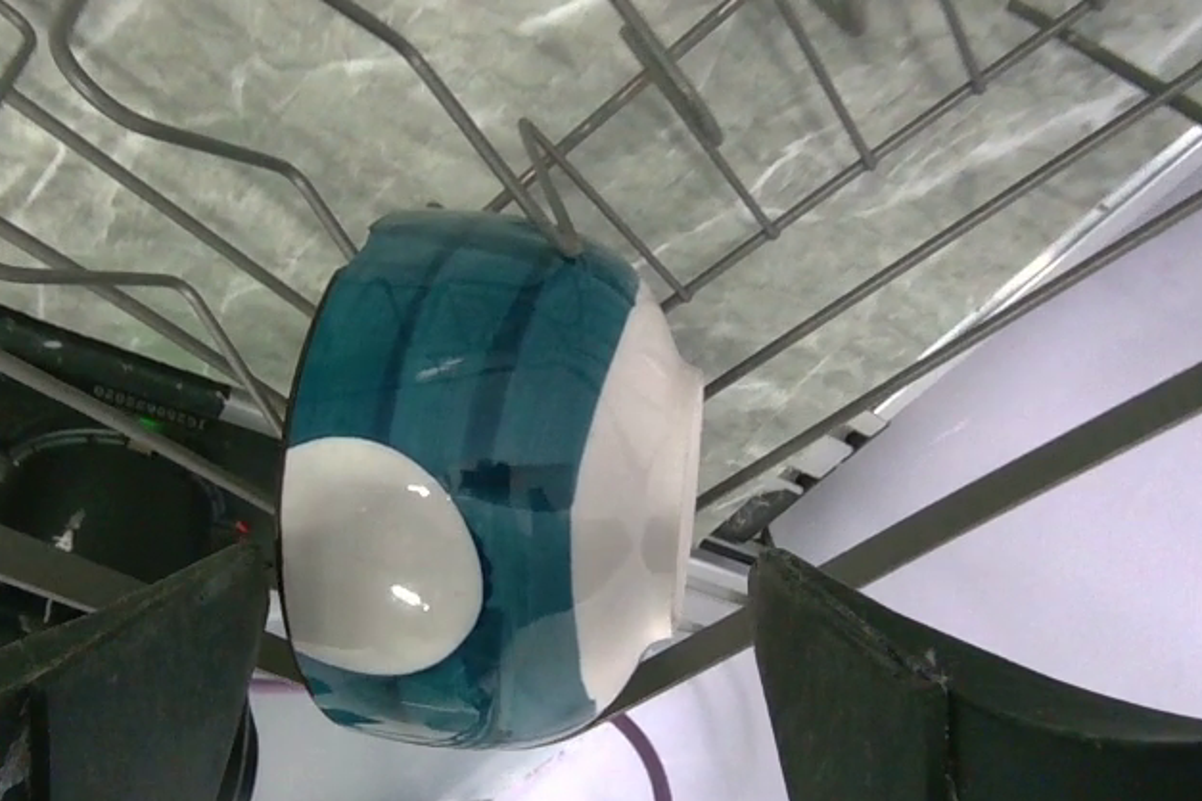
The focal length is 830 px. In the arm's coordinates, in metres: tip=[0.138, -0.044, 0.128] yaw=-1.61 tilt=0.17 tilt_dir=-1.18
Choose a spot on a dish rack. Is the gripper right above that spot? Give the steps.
Dish rack: pixel (531, 186)
Spot straight below the gripper: (506, 560)
Gap right in the image ≈ 0.022 m
Gap up in the image ≈ 0.007 m
Image right, in the arm's axes = (cos(yaw), sin(yaw)) = (cos(-1.61), sin(-1.61)) = (-0.039, -0.999)
Image up, in the arm's axes = (-sin(yaw), cos(yaw)) = (0.999, -0.039)
Move = gap right · image right + gap up · image up = 0.022 · (-0.039, -0.999) + 0.007 · (0.999, -0.039) = (0.006, -0.022) m
Target = tip + move = (0.138, -0.044) + (0.006, -0.022) = (0.144, -0.066) m
Length of the move = √(0.006² + (-0.022)²) = 0.023 m
Lined up (within 0.02 m)? 0.023 ≥ 0.02, so no
